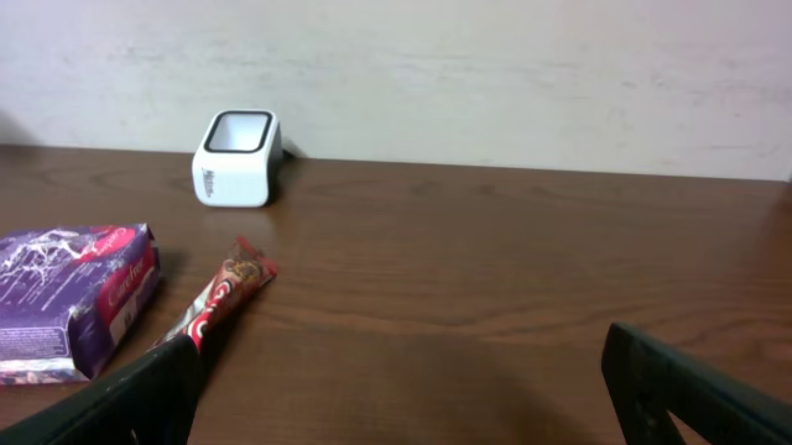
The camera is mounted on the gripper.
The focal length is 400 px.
Operator: The distance from the gripper fingertips to the purple foil packet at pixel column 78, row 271 is what, in centimetres?
Robot: 29.9cm.
